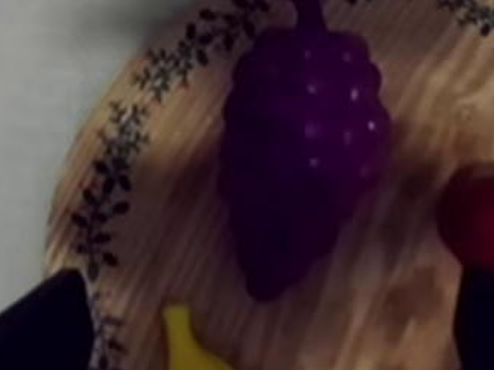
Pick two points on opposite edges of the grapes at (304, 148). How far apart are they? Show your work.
True span: about 6.8 cm
Edges: (224, 104), (373, 186)
Span in the image = sqrt((373 - 224)^2 + (186 - 104)^2) = 170 px
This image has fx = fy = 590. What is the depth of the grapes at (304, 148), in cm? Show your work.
Distance = focal length * true span / span in the image = 590 * 6.8 / 170 = 23.6 cm
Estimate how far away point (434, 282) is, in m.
0.28
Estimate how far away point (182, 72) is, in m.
0.26
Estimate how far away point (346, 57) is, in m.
0.23
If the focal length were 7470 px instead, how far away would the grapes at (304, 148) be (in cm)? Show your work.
Distance = focal length * true span / span in the image = 7470 * 6.8 / 170 = 298.8 cm
